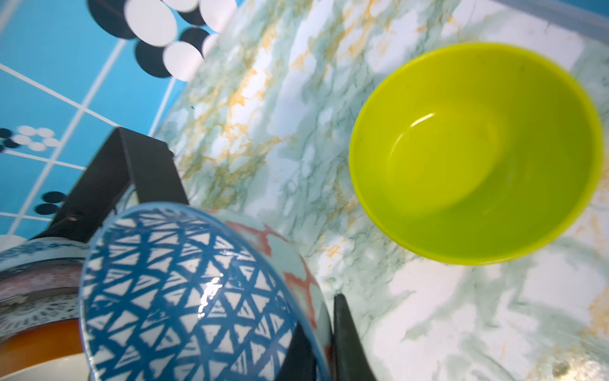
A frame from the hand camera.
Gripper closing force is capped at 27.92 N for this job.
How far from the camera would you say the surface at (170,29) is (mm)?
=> 307 mm or so.
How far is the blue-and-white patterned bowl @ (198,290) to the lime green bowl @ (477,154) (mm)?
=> Estimated: 195 mm.
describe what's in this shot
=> A patterned bowl is up close to the camera next to a dark gripper, with a plain yellow-green bowl on a marbled surface and more stacked dishes by a tiled wall.
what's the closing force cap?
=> 27.92 N
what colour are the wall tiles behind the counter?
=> The wall tiles are mostly blue.
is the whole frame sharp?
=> No, it's a bit soft and blurry.
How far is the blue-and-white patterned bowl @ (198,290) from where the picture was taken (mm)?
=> 121 mm or so.
